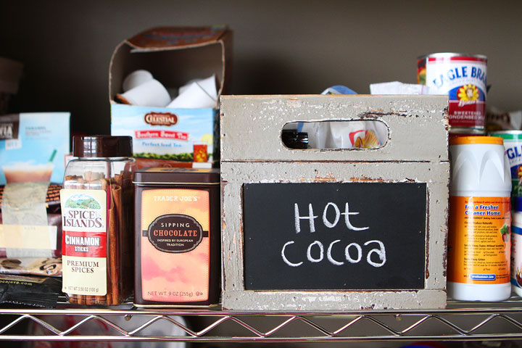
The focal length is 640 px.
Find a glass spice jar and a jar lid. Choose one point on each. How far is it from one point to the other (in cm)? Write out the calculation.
Glass spice jar: at (98, 221), depth ≈ 64.4 cm
Jar lid: at (102, 146), depth ≈ 65.1 cm
Gap across the image ≈ 7.6 cm
Depth gap = 65.1 − 64.4 = 0.7 cm
Straight-line distance = √(gap across the image² + depth gap²) = √(7.6² + 0.7²) = 7.6 cm
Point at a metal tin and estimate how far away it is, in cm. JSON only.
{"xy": [177, 237], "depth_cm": 63.9}
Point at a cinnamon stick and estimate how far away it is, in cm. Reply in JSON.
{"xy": [114, 240], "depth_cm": 65.3}
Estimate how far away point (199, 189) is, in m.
0.638
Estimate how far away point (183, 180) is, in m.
0.635
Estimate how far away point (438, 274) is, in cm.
63.7
